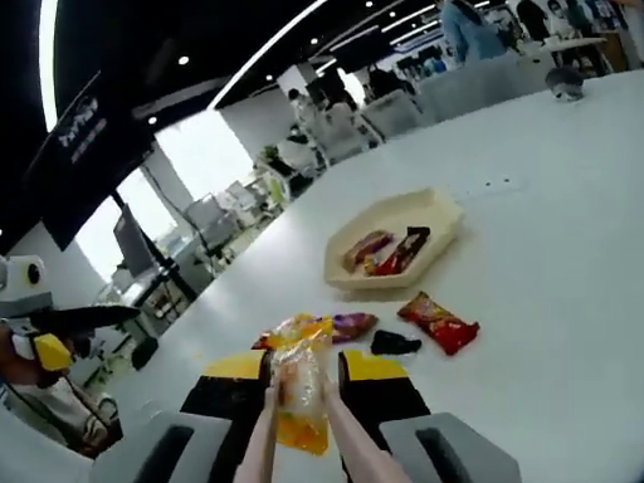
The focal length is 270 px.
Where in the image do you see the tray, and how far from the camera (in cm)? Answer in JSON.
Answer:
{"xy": [438, 216], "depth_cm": 35.6}

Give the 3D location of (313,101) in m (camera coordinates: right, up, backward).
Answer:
(-0.107, 2.223, -3.814)

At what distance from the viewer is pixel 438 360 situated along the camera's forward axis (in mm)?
194

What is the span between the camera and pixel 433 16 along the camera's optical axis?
429.5cm

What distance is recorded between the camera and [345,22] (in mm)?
4242

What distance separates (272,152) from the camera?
3906 mm

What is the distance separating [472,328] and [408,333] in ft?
0.217

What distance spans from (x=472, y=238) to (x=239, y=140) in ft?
19.623

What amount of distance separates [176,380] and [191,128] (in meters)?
5.692

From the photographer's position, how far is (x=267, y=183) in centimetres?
429.7

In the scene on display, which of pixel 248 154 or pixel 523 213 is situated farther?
pixel 248 154

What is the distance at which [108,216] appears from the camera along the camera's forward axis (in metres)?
3.346

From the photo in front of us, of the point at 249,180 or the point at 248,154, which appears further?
the point at 248,154

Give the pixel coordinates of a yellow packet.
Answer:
(302, 401)

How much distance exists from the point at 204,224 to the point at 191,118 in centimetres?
333.2

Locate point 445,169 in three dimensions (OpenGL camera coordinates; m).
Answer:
(0.257, 0.145, -0.493)

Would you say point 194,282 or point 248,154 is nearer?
point 194,282

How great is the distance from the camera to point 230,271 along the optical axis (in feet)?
2.317

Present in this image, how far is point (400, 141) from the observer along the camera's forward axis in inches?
35.58

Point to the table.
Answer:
(579,232)
